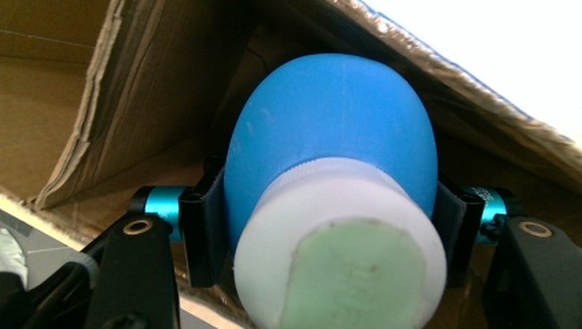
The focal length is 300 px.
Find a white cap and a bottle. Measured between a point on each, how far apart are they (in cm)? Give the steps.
White cap: pixel (326, 206), depth ≈ 5.5 cm
Bottle: pixel (363, 124), depth ≈ 7.4 cm
Gap across the image ≈ 2.1 cm
Depth gap = 7.4 - 5.5 = 1.9 cm
Total distance = √(gap across the image² + depth gap²) = √(2.1² + 1.9²) = 2.8 cm
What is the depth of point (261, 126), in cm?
7.9
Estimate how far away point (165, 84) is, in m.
0.128
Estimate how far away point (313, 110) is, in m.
0.075
